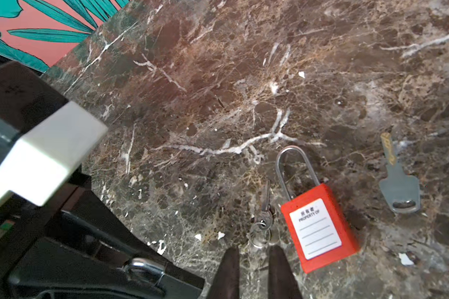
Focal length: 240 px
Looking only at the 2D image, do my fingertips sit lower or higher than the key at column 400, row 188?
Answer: lower
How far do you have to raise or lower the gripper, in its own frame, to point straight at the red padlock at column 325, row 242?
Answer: down by 5.6cm
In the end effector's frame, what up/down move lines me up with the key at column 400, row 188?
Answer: down by 2.6cm
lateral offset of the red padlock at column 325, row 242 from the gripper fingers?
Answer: right by 5.1cm
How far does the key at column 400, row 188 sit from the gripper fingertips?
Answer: 12.6cm
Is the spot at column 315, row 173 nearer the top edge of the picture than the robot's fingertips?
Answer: yes
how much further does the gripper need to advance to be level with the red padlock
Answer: 5.0cm
